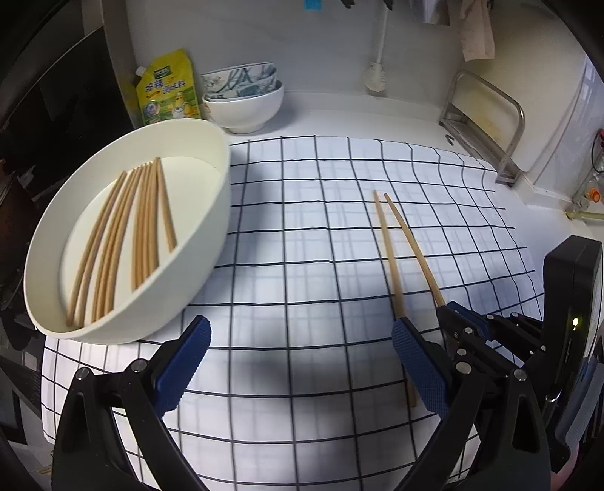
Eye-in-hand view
Query: Going by depth from the camera, is the oval white tub at pixel column 211, row 212 the nearer one relative to the checked cloth at pixel column 302, row 227?
Result: yes
Query: Going by depth from the camera, is the held chopstick at pixel column 413, row 246 the nearer one relative to the point at column 397, row 407?
Result: no
Query: Going by depth from the camera, is the loose chopstick at pixel column 387, row 242 the nearer one relative to the white brush at pixel column 376, row 77?
Result: yes
Query: Going by depth from the camera, is the yellow refill pouch at pixel column 168, row 89 the nearer one relative to the point at column 174, row 222?
Result: no
Query: Going by depth from the camera, is the point at column 211, row 149 the nearer one relative to the point at column 204, row 401?
Result: no
